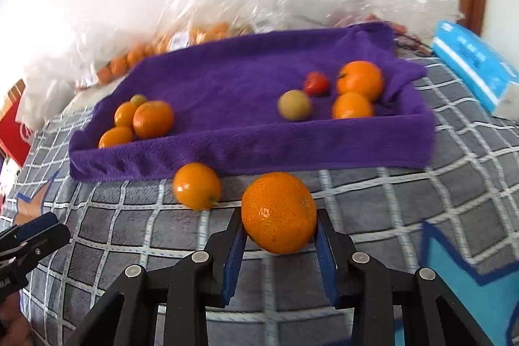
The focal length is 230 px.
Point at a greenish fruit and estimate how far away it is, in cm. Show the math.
Location: (295, 105)
Edge pixels: (278, 111), (311, 100)
Apparent size = √((311 - 278)² + (111 - 100)²) = 35 px
True size ≈ 2.9 cm
Distance = focal length · true size / apparent size = 230 · 2.9 / 35 = 19.1 cm
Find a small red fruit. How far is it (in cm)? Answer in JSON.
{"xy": [316, 83], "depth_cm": 20.3}
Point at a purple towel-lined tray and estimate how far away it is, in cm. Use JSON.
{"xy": [247, 149], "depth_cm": 14.8}
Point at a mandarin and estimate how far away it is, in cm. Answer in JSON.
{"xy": [279, 212], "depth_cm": 9.5}
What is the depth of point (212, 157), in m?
0.151
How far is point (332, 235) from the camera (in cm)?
9.0
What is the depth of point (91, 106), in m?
0.288
